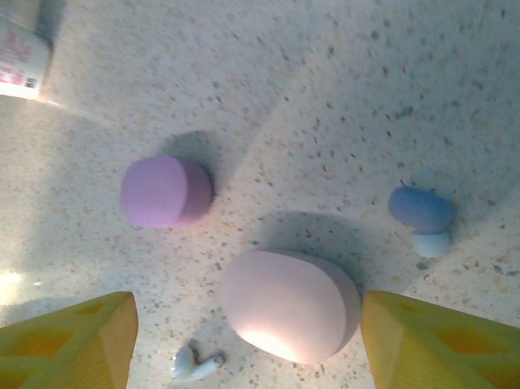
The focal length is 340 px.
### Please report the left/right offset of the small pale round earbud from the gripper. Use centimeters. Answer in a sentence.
The sideways correction needed to align the end effector with the small pale round earbud is 3.3 centimeters to the left.

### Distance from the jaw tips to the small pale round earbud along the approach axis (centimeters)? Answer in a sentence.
The approach-axis offset between the TCP and the small pale round earbud is 5.2 centimeters.

